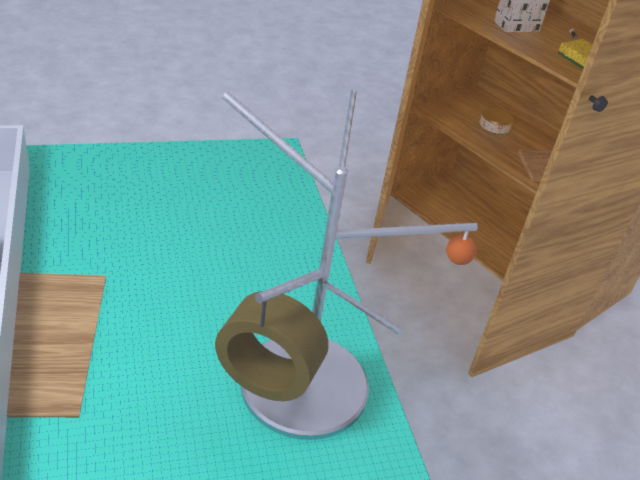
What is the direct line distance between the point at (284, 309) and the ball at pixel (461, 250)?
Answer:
Approximately 18.6 centimetres.
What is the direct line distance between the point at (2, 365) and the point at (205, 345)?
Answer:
Approximately 22.4 centimetres.
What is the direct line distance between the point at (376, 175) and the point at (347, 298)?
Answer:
Approximately 166.6 centimetres.
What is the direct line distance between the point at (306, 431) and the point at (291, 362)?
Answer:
Approximately 7.8 centimetres.
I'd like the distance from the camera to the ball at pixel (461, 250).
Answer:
Approximately 76.3 centimetres.
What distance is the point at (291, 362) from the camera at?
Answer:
Approximately 79.9 centimetres.
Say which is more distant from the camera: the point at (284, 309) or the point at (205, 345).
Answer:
The point at (205, 345).
